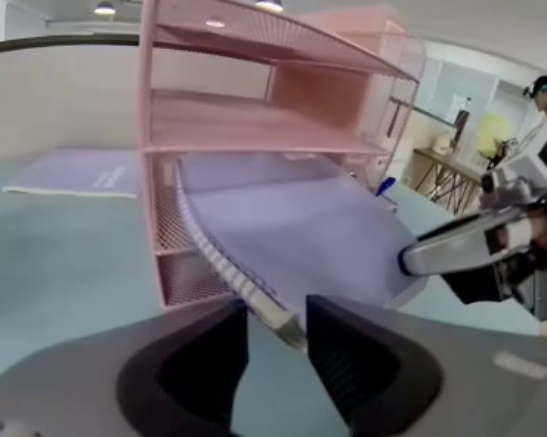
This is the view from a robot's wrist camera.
depth reading for the organizer near (234, 67)	392 millimeters
distance the spot at (121, 315) to the organizer near (234, 67)	464 millimeters
viewer distance to the spot at (121, 315)	182 millimeters
point-to-point distance the spot at (135, 89)–the spot at (65, 200)	292 millimeters
range delta the spot at (135, 89) minus the spot at (287, 386)	223 millimeters
deeper of the spot at (74, 253) and the spot at (95, 171)	the spot at (95, 171)
the spot at (370, 260) depth	170 millimeters
camera range to the spot at (65, 200)	270 millimeters
